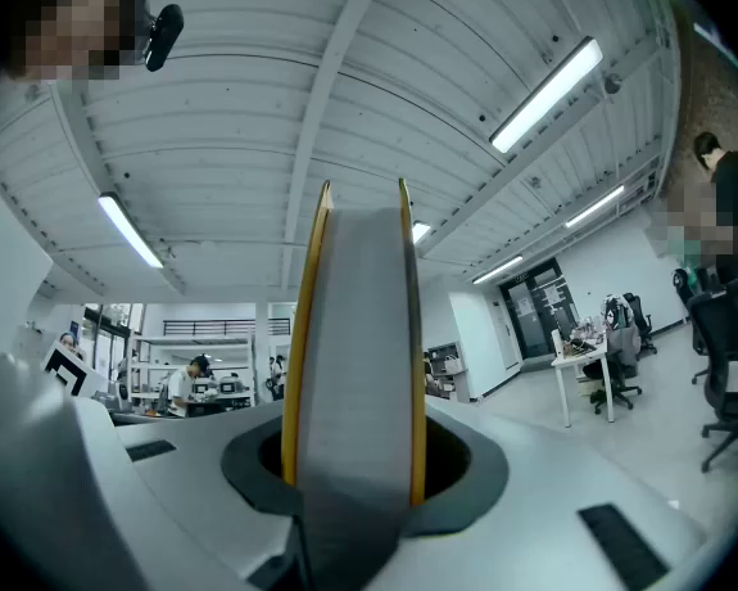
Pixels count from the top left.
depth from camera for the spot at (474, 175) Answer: 1801 mm
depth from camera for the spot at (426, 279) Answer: 4417 mm
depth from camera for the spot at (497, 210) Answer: 2407 mm
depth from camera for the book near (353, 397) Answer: 69 mm
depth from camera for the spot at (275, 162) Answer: 1367 mm
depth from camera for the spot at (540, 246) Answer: 3265 mm
